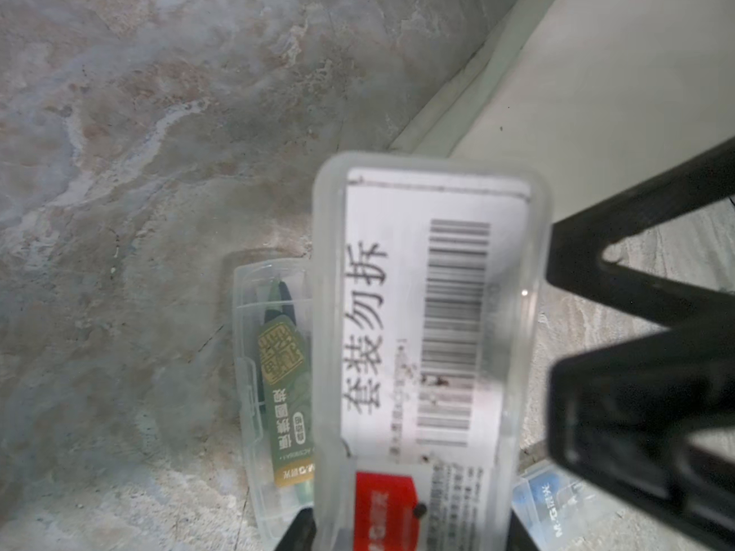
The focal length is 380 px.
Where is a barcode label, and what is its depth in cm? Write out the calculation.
Position in the image: (458, 240)
Edges: (443, 445), (460, 220)
Size in pixels = √((460 - 443)² + (445 - 220)²) = 226 px
True size ≈ 4.3 cm
Distance = focal length · true size / size in pixels = 380 · 4.3 / 226 = 7.2 cm
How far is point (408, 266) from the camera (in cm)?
7.0
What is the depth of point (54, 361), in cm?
16.1
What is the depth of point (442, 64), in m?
0.313
